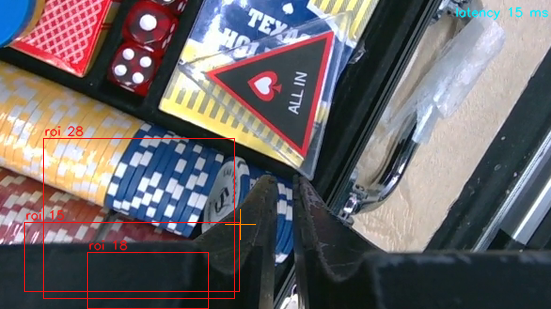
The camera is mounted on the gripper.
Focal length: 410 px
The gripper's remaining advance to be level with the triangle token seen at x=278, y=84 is 4.0 cm.
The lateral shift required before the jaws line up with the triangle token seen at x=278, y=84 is 0.2 cm to the left.
